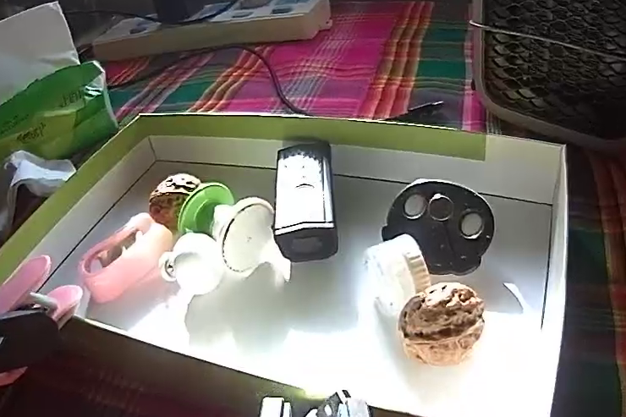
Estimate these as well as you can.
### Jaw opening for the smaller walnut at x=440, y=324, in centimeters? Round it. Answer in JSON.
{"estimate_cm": 3}

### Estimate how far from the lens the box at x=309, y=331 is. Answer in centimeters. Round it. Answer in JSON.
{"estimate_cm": 20}

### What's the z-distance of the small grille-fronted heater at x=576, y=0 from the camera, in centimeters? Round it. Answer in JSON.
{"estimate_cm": 20}

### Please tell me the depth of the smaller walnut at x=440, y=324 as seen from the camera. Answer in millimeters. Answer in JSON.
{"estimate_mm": 167}

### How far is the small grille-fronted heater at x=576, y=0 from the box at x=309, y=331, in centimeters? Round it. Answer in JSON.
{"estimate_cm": 21}

